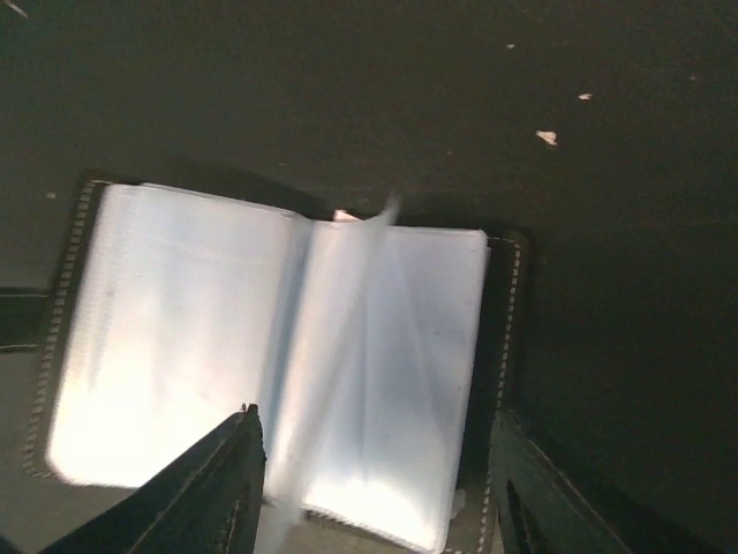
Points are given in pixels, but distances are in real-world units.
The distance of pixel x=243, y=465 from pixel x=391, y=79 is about 5.7 inches.
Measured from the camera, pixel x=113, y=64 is 8.1 inches away.
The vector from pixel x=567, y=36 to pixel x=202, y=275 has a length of 6.0 inches.
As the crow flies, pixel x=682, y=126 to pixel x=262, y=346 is 6.1 inches.
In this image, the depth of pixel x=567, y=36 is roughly 6.1 inches.
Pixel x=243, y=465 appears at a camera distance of 3.0 inches.
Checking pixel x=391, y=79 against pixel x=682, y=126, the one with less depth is pixel x=682, y=126.
